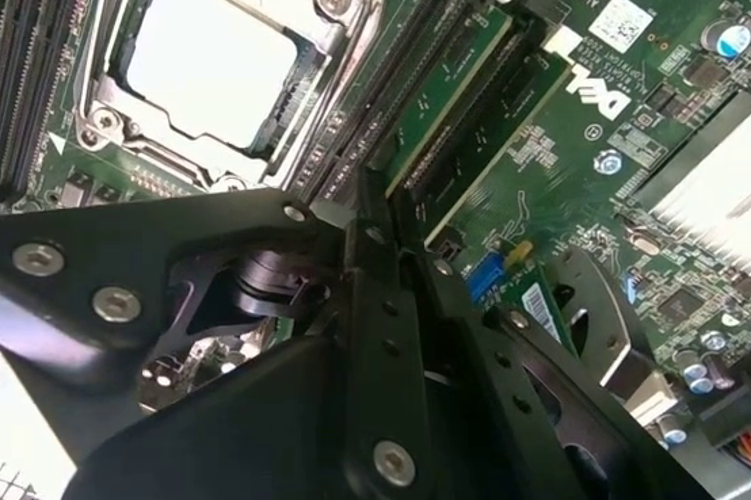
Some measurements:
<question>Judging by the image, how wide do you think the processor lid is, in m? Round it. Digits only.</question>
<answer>0.04</answer>
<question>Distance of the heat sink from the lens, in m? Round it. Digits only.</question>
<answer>0.15</answer>
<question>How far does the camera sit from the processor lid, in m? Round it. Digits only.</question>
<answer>0.16</answer>
